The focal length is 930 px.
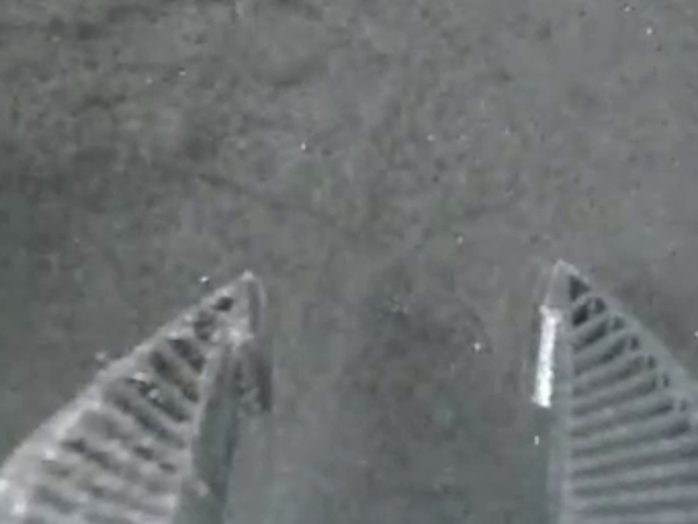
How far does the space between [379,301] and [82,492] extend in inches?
2.92

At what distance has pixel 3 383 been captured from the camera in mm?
154

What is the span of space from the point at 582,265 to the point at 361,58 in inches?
2.11

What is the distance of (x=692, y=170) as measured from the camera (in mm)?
166

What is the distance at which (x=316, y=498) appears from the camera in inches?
6.04

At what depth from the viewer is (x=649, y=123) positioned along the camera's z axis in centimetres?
16.7

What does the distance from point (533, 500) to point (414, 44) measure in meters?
0.081

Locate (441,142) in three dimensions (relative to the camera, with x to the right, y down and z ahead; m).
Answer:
(0.016, -0.021, 0.164)

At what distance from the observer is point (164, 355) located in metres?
0.112

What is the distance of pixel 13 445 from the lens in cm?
15.2

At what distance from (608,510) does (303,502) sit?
0.070 metres

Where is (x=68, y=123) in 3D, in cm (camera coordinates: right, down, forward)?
(-4.9, -2.4, 16.1)

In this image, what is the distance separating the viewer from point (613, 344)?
0.114 m

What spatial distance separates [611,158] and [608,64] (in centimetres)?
1.8

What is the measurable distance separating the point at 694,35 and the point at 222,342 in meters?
0.110

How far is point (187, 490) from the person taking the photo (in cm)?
9.7

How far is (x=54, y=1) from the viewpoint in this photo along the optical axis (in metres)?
0.164

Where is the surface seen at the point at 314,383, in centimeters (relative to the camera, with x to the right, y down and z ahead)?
(-0.6, 2.0, 15.6)
